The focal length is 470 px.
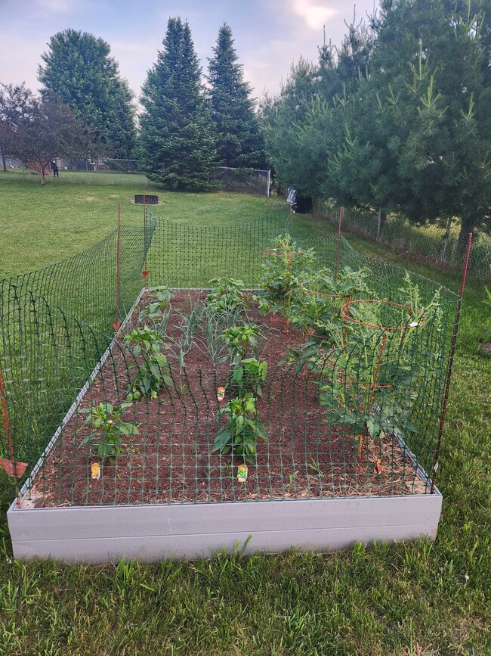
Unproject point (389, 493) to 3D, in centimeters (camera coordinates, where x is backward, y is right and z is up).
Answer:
(-235, 72, -83)

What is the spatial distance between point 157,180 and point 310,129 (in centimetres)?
1213

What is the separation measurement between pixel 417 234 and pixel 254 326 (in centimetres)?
673

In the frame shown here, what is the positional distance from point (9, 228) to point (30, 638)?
10.9 metres

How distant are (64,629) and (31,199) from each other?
16.6 m

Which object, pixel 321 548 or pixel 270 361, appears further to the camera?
pixel 270 361

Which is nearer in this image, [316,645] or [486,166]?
[316,645]

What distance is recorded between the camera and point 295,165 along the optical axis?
39.5 feet

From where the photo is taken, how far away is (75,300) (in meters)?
4.89

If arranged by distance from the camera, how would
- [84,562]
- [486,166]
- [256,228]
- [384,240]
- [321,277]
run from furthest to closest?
[256,228] > [384,240] > [486,166] > [321,277] > [84,562]

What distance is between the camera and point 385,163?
24.5 ft

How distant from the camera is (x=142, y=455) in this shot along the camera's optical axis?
8.35ft

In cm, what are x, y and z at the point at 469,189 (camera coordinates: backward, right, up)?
(-617, 294, 182)

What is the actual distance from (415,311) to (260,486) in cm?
121

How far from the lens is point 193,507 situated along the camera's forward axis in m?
2.13

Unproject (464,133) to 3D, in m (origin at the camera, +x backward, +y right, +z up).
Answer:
(-5.99, 2.80, 2.48)

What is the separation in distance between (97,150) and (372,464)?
22.1m

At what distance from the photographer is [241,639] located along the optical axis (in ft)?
5.87

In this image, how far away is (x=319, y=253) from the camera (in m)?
8.52

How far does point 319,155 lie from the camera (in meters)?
10.7

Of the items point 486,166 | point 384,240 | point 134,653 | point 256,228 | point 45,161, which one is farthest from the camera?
point 45,161

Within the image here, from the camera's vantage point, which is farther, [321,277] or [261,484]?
[321,277]

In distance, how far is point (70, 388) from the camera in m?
3.07
